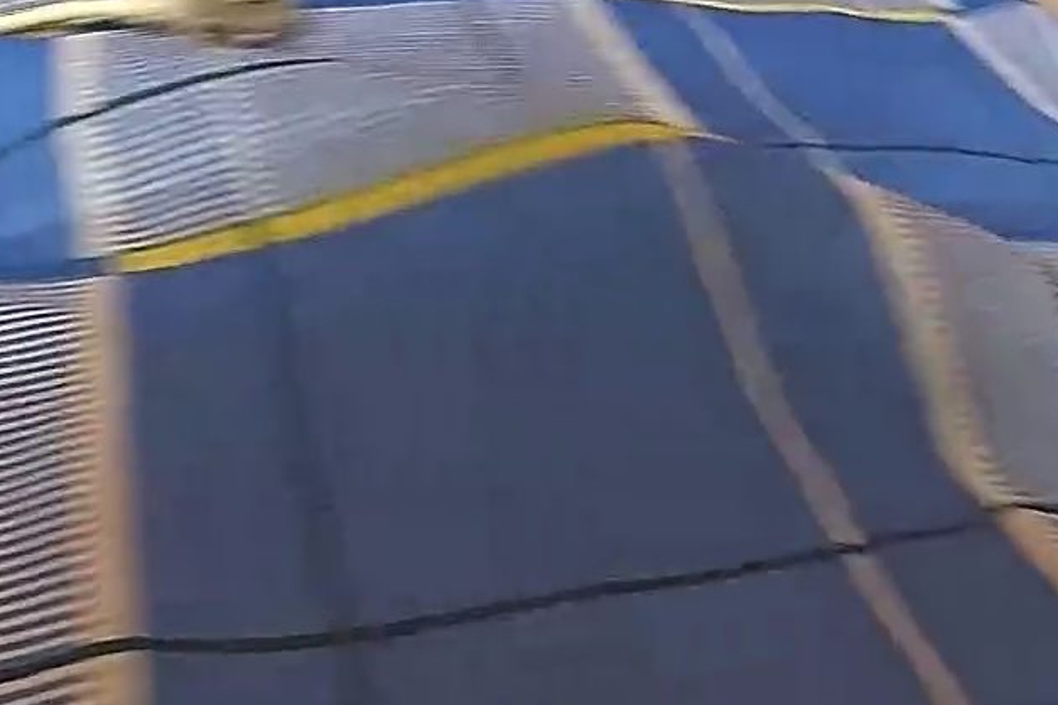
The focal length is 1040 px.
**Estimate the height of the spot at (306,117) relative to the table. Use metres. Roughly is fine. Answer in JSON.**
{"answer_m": 0.02}

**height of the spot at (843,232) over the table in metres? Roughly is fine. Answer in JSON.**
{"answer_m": 0.02}

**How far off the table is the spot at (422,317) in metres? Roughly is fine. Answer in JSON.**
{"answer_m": 0.00}

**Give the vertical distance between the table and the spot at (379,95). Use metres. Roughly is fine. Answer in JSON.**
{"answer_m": 0.02}

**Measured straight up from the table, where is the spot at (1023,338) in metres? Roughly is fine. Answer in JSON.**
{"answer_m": 0.02}

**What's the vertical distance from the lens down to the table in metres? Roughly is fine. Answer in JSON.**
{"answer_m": 0.14}

